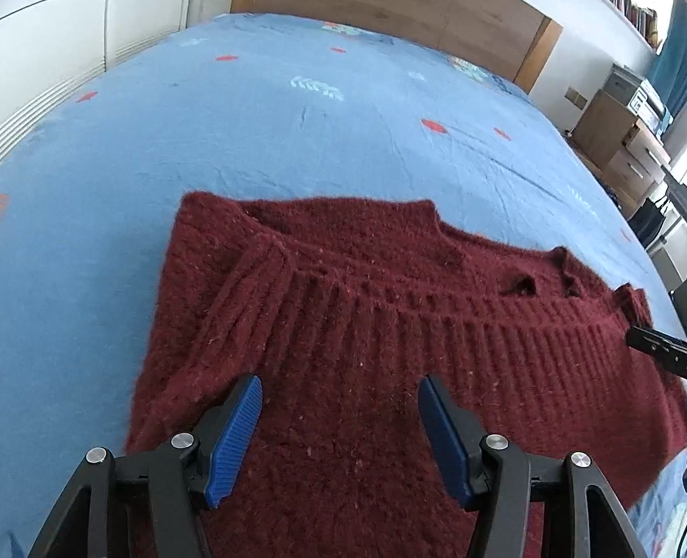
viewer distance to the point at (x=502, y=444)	6.9 cm.
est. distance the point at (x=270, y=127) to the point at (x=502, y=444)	32.5 cm.
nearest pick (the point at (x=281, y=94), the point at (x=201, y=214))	The point at (x=201, y=214).
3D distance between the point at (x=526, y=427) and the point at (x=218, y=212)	19.7 cm.
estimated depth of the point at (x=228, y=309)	12.5 cm.
